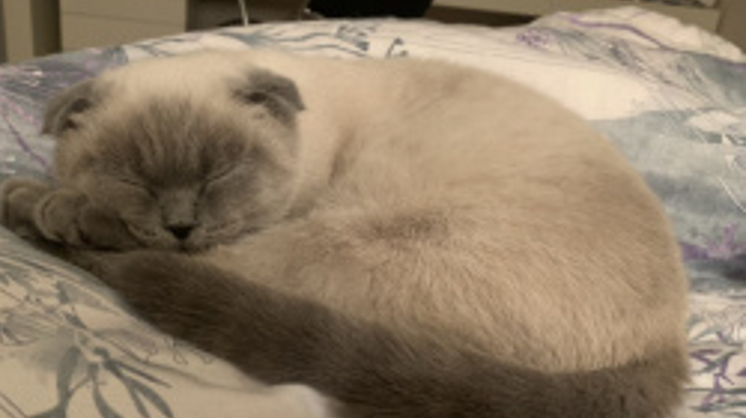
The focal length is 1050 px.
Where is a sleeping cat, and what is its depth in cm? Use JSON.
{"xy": [380, 243], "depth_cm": 59.4}
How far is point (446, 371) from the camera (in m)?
0.48
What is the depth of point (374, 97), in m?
0.75
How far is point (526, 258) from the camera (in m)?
0.55
